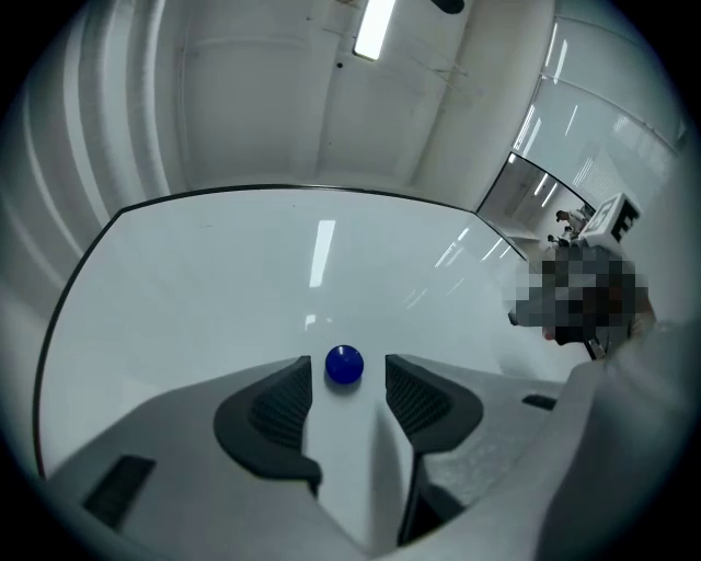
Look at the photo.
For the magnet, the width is 2.7 cm.
